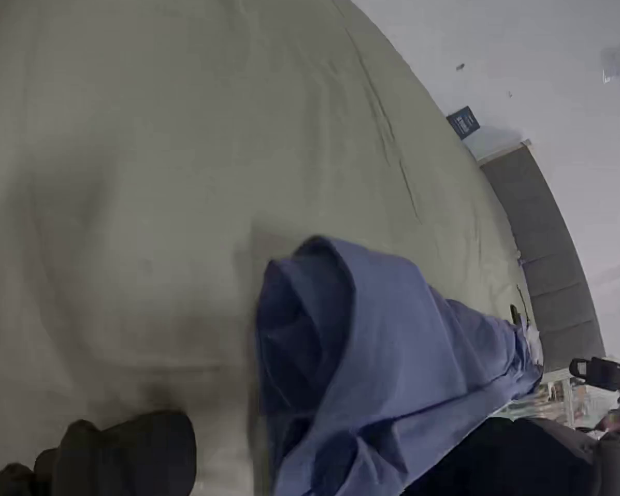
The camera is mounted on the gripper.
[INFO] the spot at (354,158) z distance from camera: 25.3 cm
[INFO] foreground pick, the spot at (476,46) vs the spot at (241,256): the spot at (241,256)
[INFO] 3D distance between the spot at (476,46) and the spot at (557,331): 122.5 cm
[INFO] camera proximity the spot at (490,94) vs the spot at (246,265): the spot at (246,265)
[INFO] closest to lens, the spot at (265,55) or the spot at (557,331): the spot at (265,55)
